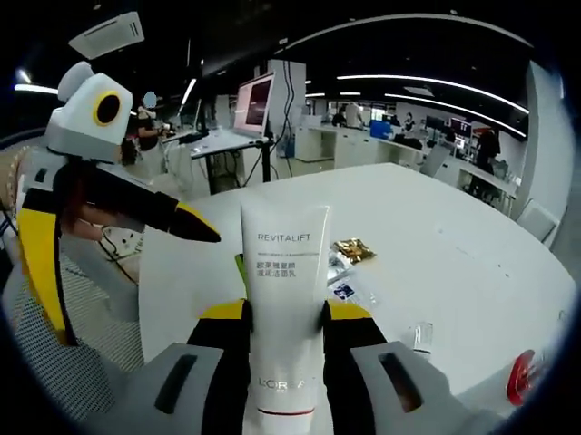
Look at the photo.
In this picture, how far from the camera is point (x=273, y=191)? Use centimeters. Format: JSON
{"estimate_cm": 54.8}
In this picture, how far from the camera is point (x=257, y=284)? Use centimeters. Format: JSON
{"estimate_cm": 10.4}
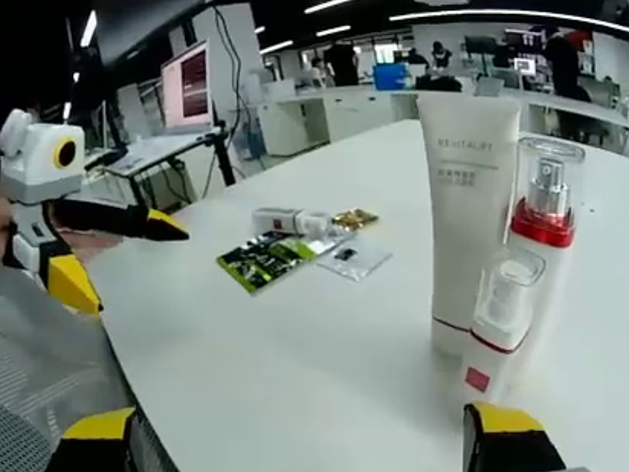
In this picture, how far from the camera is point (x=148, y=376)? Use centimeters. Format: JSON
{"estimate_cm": 25.8}
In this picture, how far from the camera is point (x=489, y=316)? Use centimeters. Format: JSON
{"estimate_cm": 13.6}
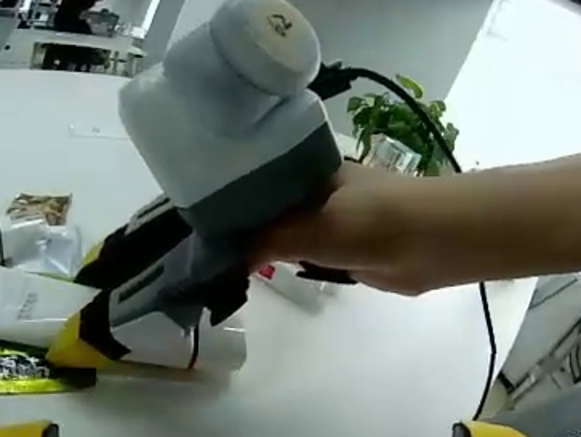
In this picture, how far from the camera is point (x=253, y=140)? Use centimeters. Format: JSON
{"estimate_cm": 10.8}
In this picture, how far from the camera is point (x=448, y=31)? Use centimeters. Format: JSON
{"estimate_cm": 225.0}
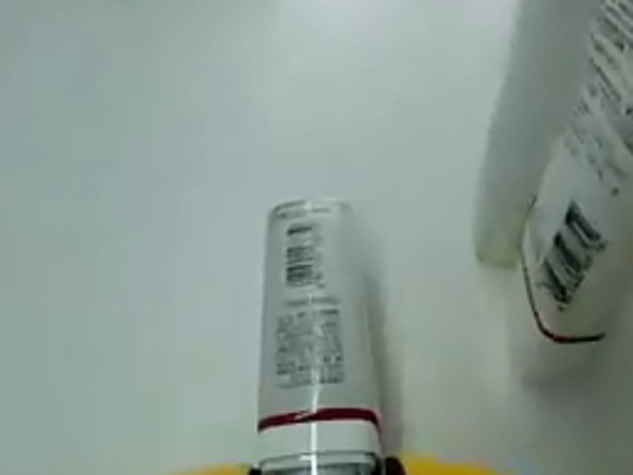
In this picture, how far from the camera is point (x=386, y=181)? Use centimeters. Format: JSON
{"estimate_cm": 23.3}
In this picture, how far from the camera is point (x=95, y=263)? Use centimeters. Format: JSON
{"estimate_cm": 20.3}
